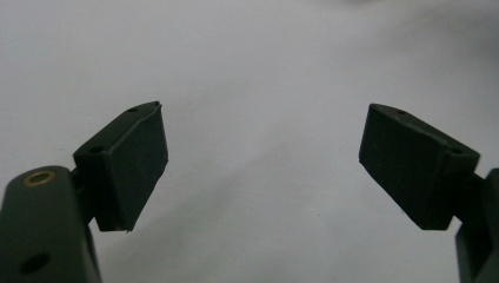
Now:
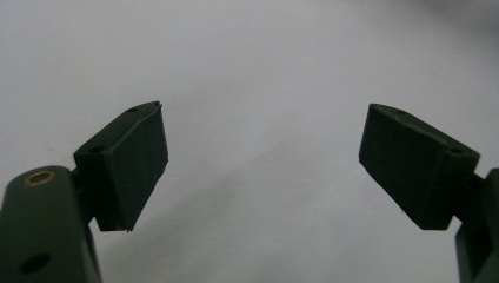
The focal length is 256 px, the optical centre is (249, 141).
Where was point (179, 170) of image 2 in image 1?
[183, 171]
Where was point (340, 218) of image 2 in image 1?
[342, 219]
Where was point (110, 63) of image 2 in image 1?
[115, 65]
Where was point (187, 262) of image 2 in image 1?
[191, 262]
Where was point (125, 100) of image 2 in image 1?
[130, 102]
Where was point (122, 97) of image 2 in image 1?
[127, 99]
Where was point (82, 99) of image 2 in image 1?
[88, 101]
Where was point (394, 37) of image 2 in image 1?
[395, 40]
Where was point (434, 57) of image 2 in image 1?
[435, 60]
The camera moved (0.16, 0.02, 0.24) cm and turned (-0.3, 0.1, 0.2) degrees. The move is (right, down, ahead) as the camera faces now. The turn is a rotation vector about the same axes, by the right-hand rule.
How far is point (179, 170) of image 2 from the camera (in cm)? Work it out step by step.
Same point in image 1: (183, 171)
Lens distortion: small
Corrected for the turn = (183, 171) rotated by (0.3, -0.1, -0.2) degrees = (183, 170)
Disparity in x = 183 - 179 = 4 px, too small to triangulate
Depth ≈ 14.5 cm
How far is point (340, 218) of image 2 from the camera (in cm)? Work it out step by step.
Same point in image 1: (342, 219)
Lens distortion: small
Corrected for the turn = (342, 219) rotated by (0.3, -0.1, -0.2) degrees = (342, 217)
Disparity in x = 342 - 340 = 2 px, too small to triangulate
Depth ≈ 14.5 cm
